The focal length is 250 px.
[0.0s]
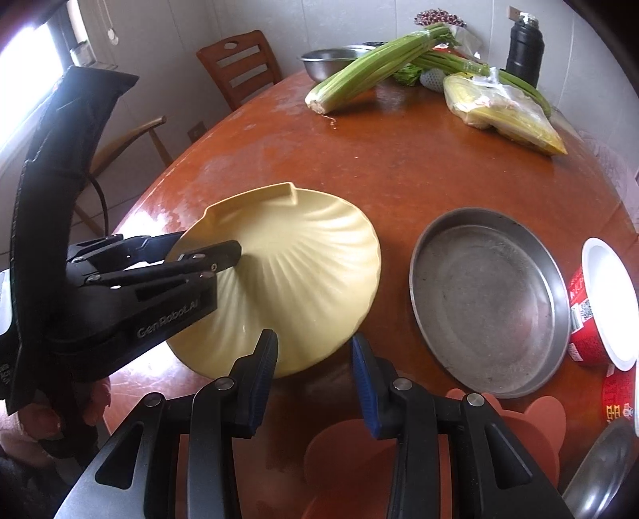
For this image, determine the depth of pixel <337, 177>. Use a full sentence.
Looking through the camera, pixel <337, 177> is about 221mm away.
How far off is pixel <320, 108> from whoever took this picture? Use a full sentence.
Seen from the camera, pixel <320, 108> lies at a depth of 284mm.
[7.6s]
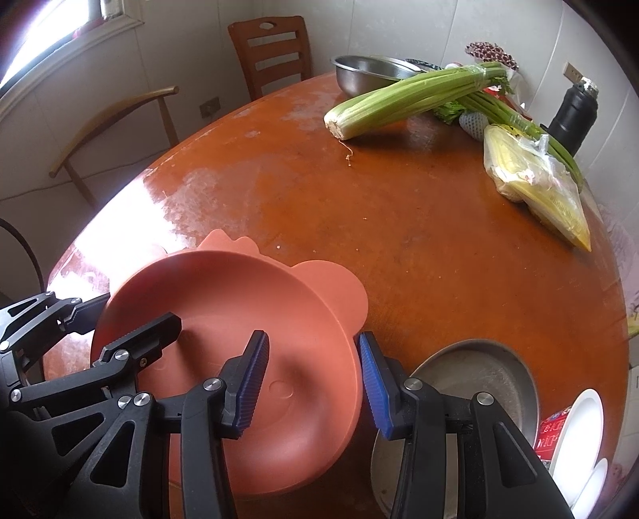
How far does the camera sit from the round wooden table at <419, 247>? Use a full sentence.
The depth of the round wooden table at <419, 247> is 191mm.
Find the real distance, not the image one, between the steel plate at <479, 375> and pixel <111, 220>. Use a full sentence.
The direct distance between the steel plate at <479, 375> and pixel <111, 220> works out to 364mm.
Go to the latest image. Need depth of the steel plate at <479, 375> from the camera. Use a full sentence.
The distance between the camera and the steel plate at <479, 375> comes out to 136mm.
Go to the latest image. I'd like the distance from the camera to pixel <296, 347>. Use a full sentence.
The camera sees pixel <296, 347> at a depth of 127mm.
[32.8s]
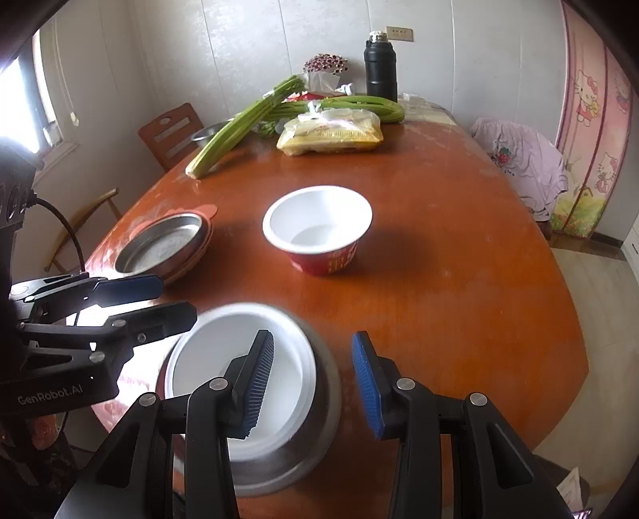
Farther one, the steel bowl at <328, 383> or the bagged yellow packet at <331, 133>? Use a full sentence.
Comparing the bagged yellow packet at <331, 133> and the steel bowl at <328, 383>, the more distant object is the bagged yellow packet.
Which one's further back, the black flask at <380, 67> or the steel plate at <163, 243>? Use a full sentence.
From the camera's viewpoint, the farther of the black flask at <380, 67> and the steel plate at <163, 243> is the black flask.
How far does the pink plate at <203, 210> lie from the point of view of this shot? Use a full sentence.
Relative to the camera, the pink plate at <203, 210> sits at a depth of 317mm.
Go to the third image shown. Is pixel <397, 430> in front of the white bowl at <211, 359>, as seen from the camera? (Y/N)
Y.
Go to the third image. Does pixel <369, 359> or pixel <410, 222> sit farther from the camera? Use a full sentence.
Of pixel <369, 359> and pixel <410, 222>, the more remote from the camera is pixel <410, 222>.
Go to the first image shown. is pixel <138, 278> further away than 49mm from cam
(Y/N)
Y.
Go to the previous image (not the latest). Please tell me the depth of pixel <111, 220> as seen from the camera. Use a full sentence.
The camera depth at pixel <111, 220> is 193mm.
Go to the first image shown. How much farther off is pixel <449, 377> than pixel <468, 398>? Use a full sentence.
Subtracting the depth of pixel <468, 398> from that of pixel <449, 377> gives 58mm.
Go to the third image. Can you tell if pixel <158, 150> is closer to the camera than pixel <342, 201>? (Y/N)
N.
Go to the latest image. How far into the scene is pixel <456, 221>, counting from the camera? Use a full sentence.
Relative to the camera, pixel <456, 221> sits at a depth of 290mm.
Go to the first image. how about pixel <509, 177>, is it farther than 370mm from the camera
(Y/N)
N.
